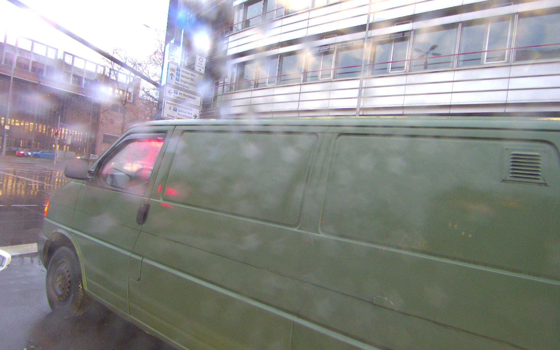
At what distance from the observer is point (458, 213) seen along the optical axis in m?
1.11

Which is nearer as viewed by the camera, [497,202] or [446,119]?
[497,202]

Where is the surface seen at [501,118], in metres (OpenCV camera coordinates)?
(0.95, -0.27, 1.24)

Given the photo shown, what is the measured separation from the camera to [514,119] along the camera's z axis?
121 centimetres

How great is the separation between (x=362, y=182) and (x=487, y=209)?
0.50 meters

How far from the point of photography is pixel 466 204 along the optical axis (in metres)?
1.11

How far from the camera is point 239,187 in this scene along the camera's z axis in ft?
5.28

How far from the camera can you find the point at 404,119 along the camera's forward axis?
1.44 meters

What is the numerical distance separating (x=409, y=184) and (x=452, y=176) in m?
0.18

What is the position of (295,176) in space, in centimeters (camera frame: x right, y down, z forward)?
(7, -3, 145)

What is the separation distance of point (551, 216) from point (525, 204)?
0.08 meters

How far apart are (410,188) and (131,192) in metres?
2.32

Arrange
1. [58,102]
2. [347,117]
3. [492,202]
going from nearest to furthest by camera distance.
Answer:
[492,202], [347,117], [58,102]

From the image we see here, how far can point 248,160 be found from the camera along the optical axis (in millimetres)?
1647

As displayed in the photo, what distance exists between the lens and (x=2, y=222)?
32.0 metres

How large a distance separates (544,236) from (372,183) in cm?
64

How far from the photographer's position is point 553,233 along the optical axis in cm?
105

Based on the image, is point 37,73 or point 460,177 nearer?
point 460,177

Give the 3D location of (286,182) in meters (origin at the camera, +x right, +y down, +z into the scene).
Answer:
(0.03, 0.00, 1.48)

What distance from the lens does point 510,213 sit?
1.12 metres

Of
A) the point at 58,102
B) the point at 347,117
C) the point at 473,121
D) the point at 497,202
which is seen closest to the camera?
the point at 497,202

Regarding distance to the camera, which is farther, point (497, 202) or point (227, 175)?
point (227, 175)

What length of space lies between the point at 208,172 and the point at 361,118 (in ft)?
3.26
